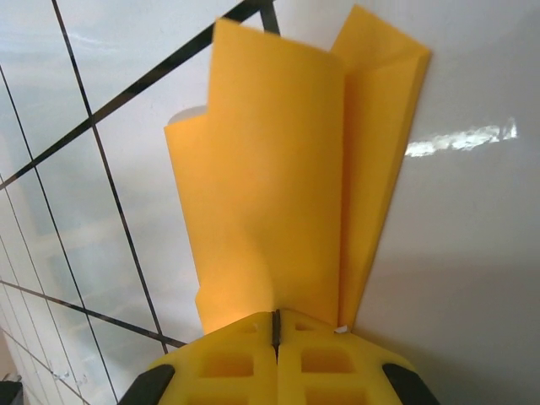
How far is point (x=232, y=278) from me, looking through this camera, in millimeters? ~99 mm
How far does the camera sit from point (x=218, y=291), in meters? ~0.105 m
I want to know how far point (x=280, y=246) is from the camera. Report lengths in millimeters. ~82 mm
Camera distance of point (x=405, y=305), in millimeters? ~68 mm
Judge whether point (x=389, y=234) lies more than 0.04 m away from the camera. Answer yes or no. yes
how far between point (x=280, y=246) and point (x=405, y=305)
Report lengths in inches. ~1.2 in
